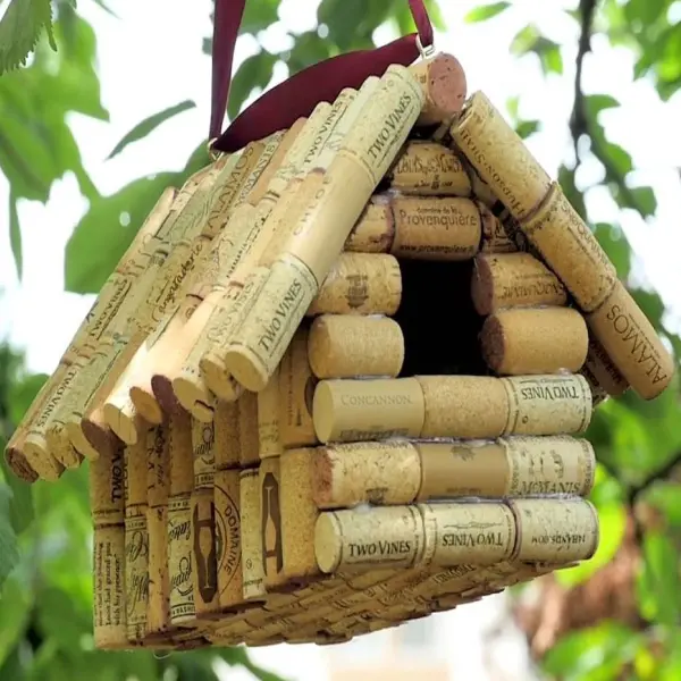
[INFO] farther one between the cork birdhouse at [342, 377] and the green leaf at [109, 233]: The green leaf
